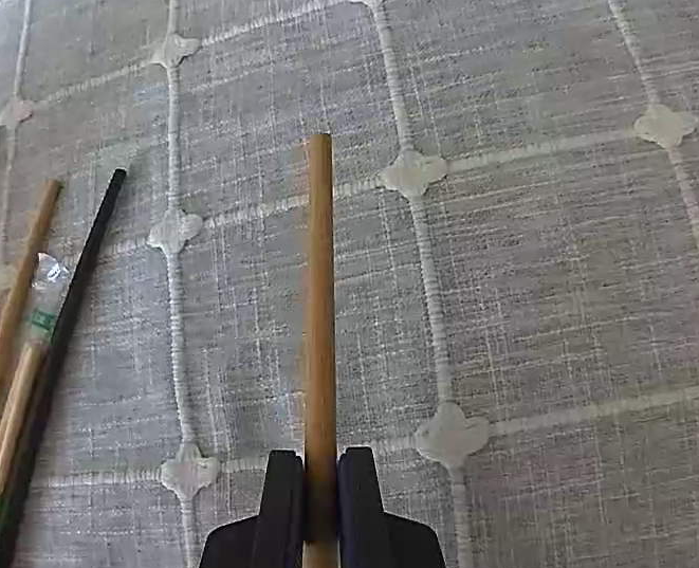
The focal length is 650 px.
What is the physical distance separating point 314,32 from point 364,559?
16.1 centimetres

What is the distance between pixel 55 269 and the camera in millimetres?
196

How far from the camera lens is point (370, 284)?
169 millimetres

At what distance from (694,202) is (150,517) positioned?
0.549ft

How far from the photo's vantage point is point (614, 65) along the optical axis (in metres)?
0.17

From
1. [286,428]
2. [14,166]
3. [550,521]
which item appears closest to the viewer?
[550,521]

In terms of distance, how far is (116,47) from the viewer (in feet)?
0.71

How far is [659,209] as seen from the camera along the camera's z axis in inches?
6.01

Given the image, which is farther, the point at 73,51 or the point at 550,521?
the point at 73,51

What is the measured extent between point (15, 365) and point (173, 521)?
0.08m

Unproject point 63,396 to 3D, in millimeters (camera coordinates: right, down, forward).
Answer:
(-87, 34, 184)

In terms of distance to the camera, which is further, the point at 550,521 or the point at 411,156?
the point at 411,156

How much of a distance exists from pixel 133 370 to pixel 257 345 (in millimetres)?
39

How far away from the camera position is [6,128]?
22.3cm

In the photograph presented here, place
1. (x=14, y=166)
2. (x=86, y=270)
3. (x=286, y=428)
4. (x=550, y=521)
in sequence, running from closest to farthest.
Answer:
(x=550, y=521), (x=286, y=428), (x=86, y=270), (x=14, y=166)

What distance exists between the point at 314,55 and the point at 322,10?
18 millimetres

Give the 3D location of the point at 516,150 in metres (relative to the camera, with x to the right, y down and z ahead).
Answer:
(0.045, -0.036, 0.168)

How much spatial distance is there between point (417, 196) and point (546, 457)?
7.5 centimetres

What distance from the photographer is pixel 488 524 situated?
0.14m

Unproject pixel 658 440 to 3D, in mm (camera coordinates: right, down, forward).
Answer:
(73, 36, 138)

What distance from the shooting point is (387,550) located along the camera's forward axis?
9.0 cm

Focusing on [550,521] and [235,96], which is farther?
[235,96]

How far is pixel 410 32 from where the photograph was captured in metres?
0.19
